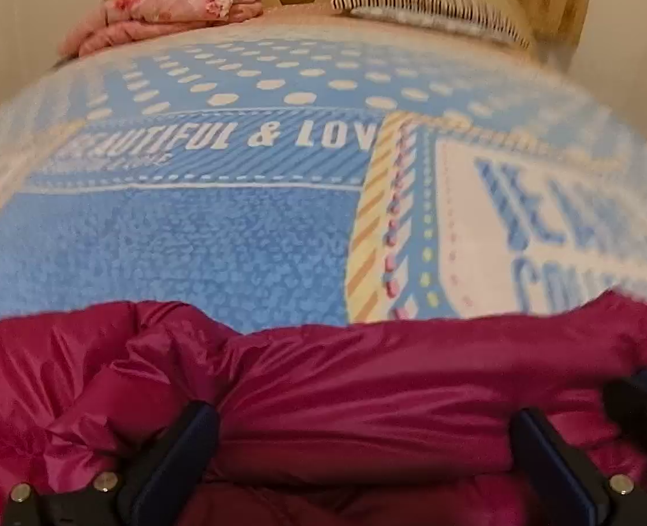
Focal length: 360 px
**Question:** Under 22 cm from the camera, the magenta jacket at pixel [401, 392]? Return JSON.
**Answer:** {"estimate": true}

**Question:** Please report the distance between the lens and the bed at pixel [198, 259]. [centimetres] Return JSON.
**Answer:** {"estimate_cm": 15.2}

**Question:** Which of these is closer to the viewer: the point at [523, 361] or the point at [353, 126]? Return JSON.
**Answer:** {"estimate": "point at [523, 361]"}

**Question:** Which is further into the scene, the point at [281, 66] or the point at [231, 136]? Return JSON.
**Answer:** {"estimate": "point at [281, 66]"}

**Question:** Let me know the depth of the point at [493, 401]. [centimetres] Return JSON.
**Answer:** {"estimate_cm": 8.9}

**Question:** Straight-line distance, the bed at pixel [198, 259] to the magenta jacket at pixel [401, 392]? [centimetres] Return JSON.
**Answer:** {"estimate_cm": 10.5}

